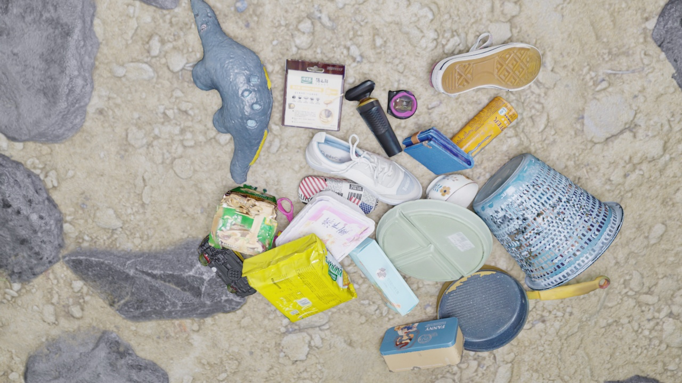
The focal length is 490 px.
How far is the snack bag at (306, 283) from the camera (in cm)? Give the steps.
Edge pixels: (243, 262), (356, 296)
Actual size across the view ≈ 23.3 cm
Size in pixels = sqrt((356 - 243)^2 + (296 - 262)^2) = 118 px
Depth = focal length * actual size / size in pixels = 490 * 23.3 / 118 = 96.8 cm
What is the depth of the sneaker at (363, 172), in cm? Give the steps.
Edge pixels: (311, 140), (422, 193)
Actual size across the view ≈ 23.6 cm
Size in pixels = sqrt((422 - 311)^2 + (193 - 140)^2) = 123 px
Depth = focal length * actual size / size in pixels = 490 * 23.6 / 123 = 94.0 cm
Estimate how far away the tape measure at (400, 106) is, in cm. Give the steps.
Edge pixels: (387, 104), (417, 104)
Actual size across the view ≈ 5.7 cm
Size in pixels = 417 - 387 = 30 px
Depth = focal length * actual size / size in pixels = 490 * 5.7 / 30 = 93.1 cm
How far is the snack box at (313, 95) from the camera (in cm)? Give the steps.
Edge pixels: (316, 62), (309, 128)
Actual size across the view ≈ 12.7 cm
Size in pixels = sqrt((316 - 309)^2 + (128 - 62)^2) = 66 px
Depth = focal length * actual size / size in pixels = 490 * 12.7 / 66 = 94.3 cm
